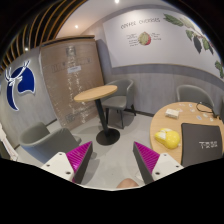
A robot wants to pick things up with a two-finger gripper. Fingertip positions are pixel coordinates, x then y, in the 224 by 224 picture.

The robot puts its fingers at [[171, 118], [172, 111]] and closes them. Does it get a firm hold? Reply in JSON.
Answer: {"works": true}

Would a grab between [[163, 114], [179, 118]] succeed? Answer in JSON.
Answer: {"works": true}

